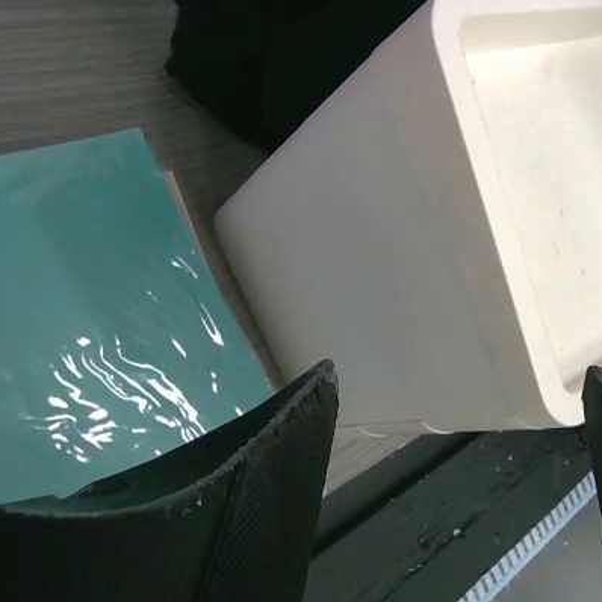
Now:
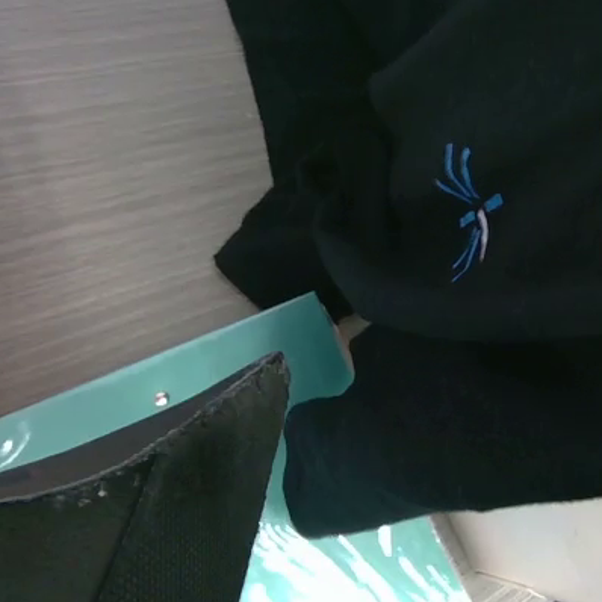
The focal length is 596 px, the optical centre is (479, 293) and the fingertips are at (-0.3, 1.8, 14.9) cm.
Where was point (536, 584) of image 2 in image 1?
[367, 421]
